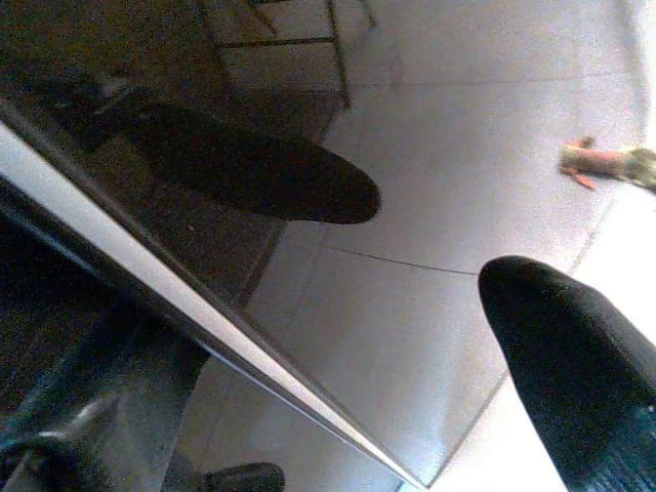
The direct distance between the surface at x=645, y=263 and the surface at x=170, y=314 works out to 85.7cm.
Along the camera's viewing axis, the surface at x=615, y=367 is 6.2cm out.
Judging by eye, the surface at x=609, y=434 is 6.3cm from the camera.
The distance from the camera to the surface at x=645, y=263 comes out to 71.1cm.
